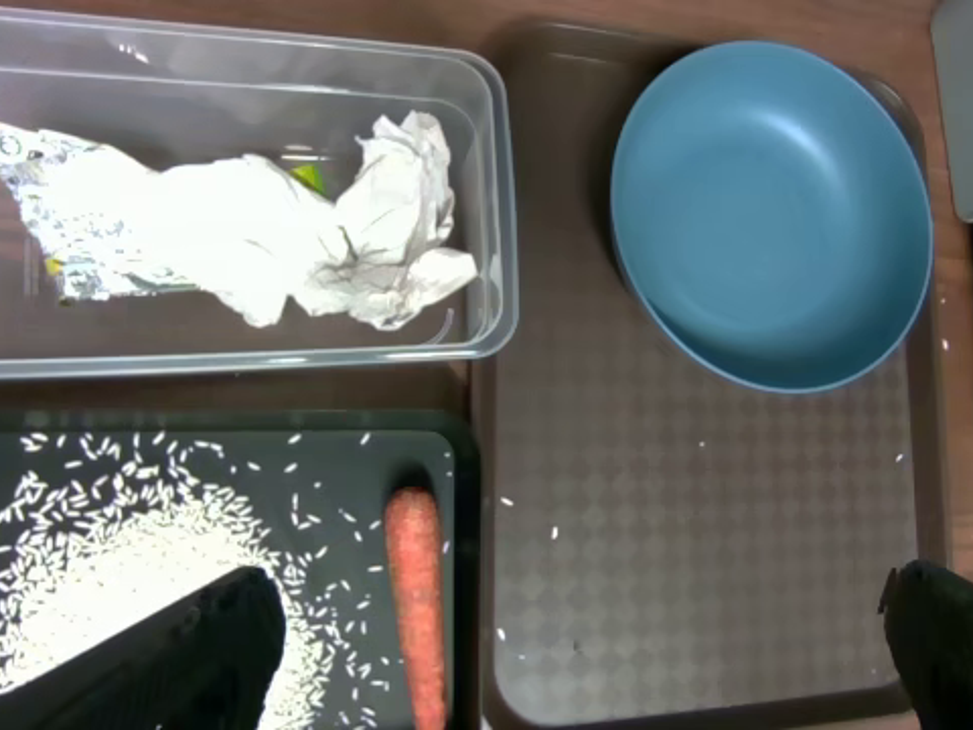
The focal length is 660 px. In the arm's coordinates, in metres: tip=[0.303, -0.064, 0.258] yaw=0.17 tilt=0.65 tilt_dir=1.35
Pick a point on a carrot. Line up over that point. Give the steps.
Carrot: at (414, 534)
Where the gripper would land: (434, 496)
Gap right in the picture: about -0.010 m
Gap up in the picture: about -0.017 m
Picture right, in the arm's axes = (cos(yaw), sin(yaw)) = (cos(0.17), sin(0.17)) = (0.986, 0.169)
Picture up, in the arm's axes = (-sin(yaw), cos(yaw)) = (-0.169, 0.986)
Move = gap right * picture right + gap up * picture up = -0.010 * (0.986, 0.169) + (-0.017) * (-0.169, 0.986) = (-0.007, -0.018) m
Target = tip + move = (0.303, -0.064) + (-0.007, -0.018) = (0.296, -0.082) m
Distance to move = sqrt((-0.007)^2 + (-0.018)^2) = 0.019 m
Lined up before the move (within 0.02 m)? 0.019 < 0.02, so yes
